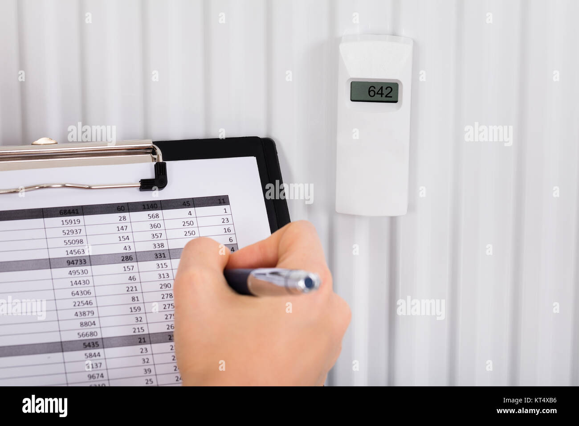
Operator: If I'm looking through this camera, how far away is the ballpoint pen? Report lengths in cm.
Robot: 27.4 centimeters
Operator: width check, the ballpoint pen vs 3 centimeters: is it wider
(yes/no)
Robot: no
